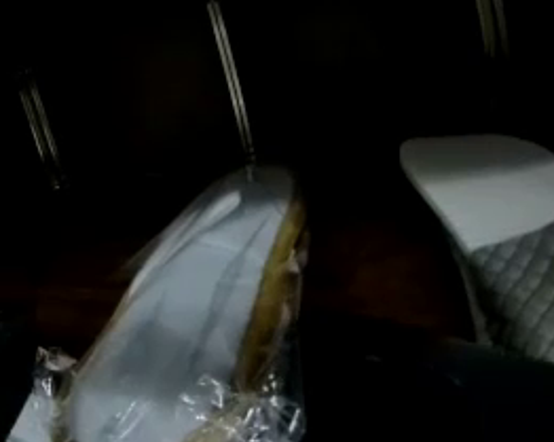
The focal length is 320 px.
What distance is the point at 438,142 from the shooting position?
0.896 feet

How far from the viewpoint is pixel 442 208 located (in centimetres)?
19.4

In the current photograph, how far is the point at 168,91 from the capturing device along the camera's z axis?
413 millimetres

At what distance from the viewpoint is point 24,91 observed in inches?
15.91

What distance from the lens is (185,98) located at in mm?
418
